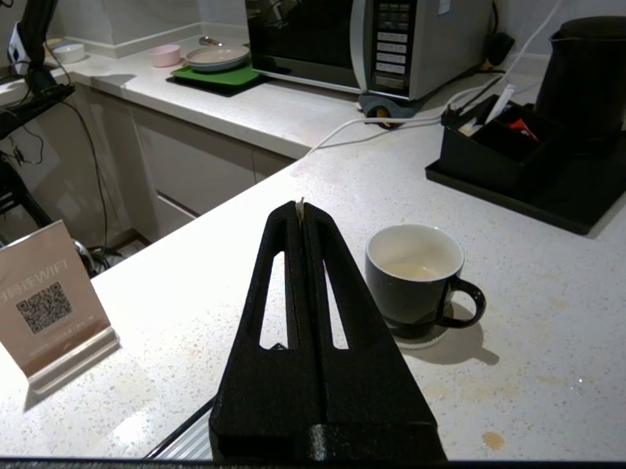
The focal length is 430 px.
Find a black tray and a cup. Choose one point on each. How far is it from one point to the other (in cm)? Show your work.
Black tray: at (570, 200), depth ≈ 59.6 cm
Cup: at (414, 253), depth ≈ 44.4 cm
Difference across the image ≈ 28.6 cm
Depth difference = 59.6 − 44.4 = 15.2 cm
Distance = √(difference across the image² + depth difference²) = √(28.6² + 15.2²) = 32.4 cm
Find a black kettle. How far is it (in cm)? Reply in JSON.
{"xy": [588, 101], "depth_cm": 64.4}
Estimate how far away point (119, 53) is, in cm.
154.8
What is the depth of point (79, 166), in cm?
167.8
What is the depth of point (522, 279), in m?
0.500
